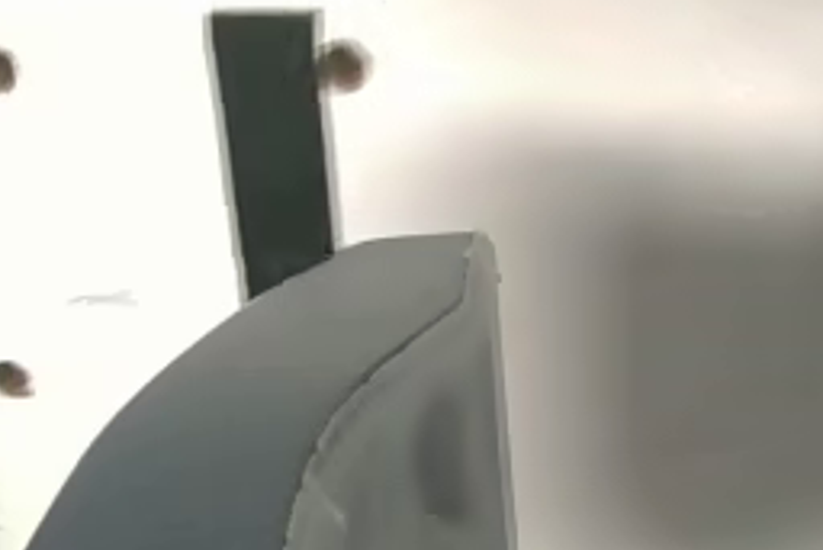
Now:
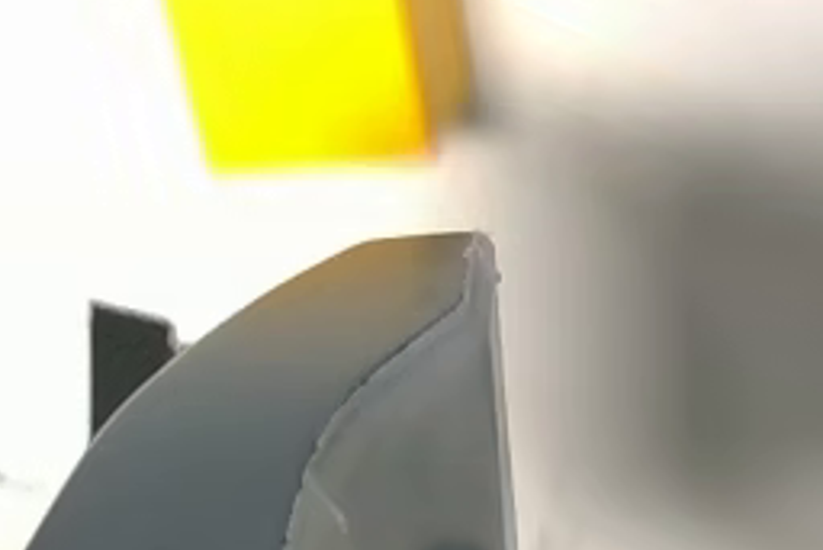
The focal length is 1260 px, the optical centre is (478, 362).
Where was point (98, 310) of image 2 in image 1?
[220, 21]
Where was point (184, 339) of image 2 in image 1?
[331, 36]
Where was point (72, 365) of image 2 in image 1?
[195, 108]
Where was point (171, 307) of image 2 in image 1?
out of view
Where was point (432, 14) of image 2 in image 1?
out of view
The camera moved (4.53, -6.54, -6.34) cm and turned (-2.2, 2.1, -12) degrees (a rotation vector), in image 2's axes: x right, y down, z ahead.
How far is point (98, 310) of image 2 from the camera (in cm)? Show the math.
Match in image 1: (220, 21)
Lens distortion: small
With the camera's turn undone = (220, 21) rotated by (2.2, -2.1, 12) degrees = (252, -86)
Shift in y = -86 − 310 = -396 px
Pixels from centre = -86 − 362 = -448 px
Depth = (focal length × move down − pixels from centre × move ahead) ÷ shift = (1260 × (-6.54) − (-448) × (-6.34)) ÷ (-396) = (-8240.4 − 2840.32) ÷ (-396) = -11080.72 ÷ (-396) = 28.0 cm
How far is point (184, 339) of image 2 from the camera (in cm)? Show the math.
Match in image 1: (331, 36)
Lens distortion: small
With the camera's turn undone = (331, 36) rotated by (2.2, -2.1, 12) degrees = (360, -46)
Shift in y = -46 − 339 = -385 px
Pixels from centre = -46 − 362 = -408 px
Depth = (focal length × move down − pixels from centre × move ahead) ÷ shift = (1260 × (-6.54) − (-408) × (-6.34)) ÷ (-385) = (-8240.4 − 2586.72) ÷ (-385) = -10827.12 ÷ (-385) = 28.1 cm
